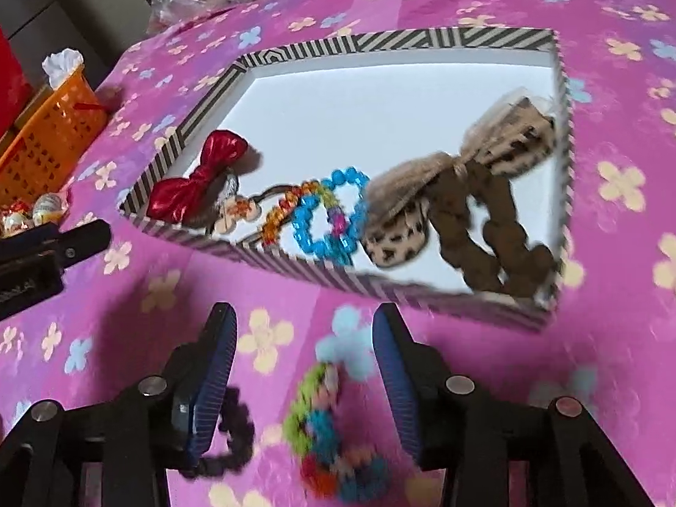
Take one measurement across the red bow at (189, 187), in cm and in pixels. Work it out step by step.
True size ≈ 9.9 cm
Edges: (156, 219), (243, 138)
Size in the image = sqrt((243 - 156)^2 + (219 - 138)^2) = 119 px
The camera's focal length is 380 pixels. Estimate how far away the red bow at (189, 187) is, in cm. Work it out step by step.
Depth = focal length * true size / size in the image = 380 * 9.9 / 119 = 31.6 cm
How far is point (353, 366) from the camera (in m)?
0.182
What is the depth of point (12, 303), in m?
0.119
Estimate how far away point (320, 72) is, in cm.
36.5
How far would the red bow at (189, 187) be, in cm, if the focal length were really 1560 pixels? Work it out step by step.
Depth = focal length * true size / size in the image = 1560 * 9.9 / 119 = 129.8 cm
